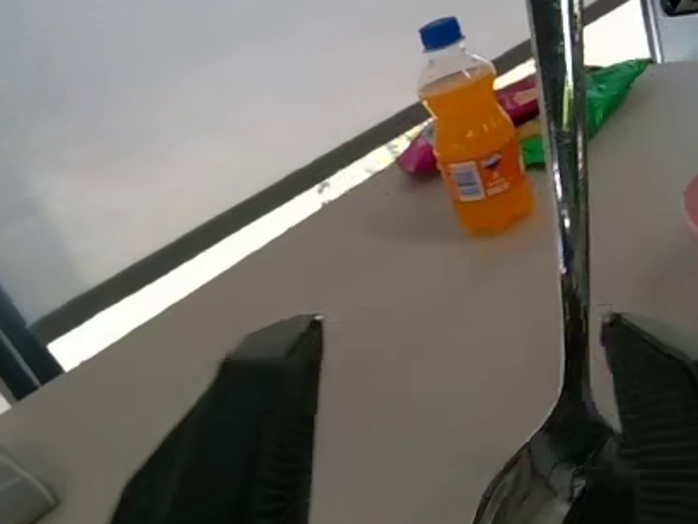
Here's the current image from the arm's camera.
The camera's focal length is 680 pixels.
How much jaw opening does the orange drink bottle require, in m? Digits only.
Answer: 0.055
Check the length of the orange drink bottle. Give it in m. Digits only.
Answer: 0.155
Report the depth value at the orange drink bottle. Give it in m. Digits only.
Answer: 0.473
